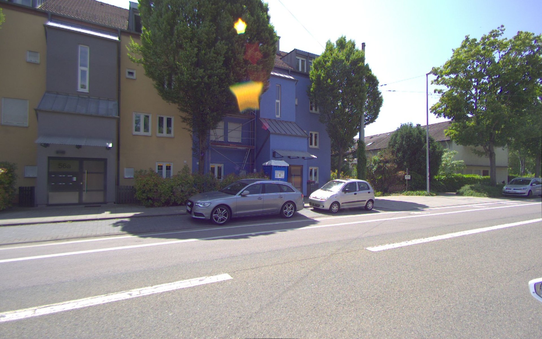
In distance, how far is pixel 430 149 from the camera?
2681 cm

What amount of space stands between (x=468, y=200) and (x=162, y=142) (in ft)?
66.8

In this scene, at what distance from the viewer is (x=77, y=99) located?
43.7 ft

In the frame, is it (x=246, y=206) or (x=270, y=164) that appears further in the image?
(x=270, y=164)

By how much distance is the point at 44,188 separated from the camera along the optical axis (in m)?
11.8

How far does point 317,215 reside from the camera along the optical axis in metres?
11.7

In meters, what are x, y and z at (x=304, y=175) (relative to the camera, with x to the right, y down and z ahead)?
(2.10, 0.22, 18.67)

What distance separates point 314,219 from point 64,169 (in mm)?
11017

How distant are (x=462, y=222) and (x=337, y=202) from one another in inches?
210

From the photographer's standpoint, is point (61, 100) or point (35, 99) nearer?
point (61, 100)

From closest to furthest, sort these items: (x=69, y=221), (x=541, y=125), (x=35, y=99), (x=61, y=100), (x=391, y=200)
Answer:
1. (x=69, y=221)
2. (x=61, y=100)
3. (x=35, y=99)
4. (x=391, y=200)
5. (x=541, y=125)

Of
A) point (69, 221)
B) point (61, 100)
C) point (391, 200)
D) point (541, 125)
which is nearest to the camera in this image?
point (69, 221)

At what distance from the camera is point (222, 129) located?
18442 millimetres

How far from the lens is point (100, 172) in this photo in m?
12.8

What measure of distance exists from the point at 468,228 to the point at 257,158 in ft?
42.0

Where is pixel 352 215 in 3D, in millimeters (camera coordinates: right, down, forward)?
(3298, 1753, 11523)

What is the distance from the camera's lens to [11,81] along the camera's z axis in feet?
43.4

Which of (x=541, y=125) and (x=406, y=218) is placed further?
(x=541, y=125)

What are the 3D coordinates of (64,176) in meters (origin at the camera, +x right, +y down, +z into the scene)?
(-9.15, 0.21, 12.20)

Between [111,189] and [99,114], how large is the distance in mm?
3349

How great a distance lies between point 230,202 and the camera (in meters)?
9.96

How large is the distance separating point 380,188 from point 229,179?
19839 millimetres

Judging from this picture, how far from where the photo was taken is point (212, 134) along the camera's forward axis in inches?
710
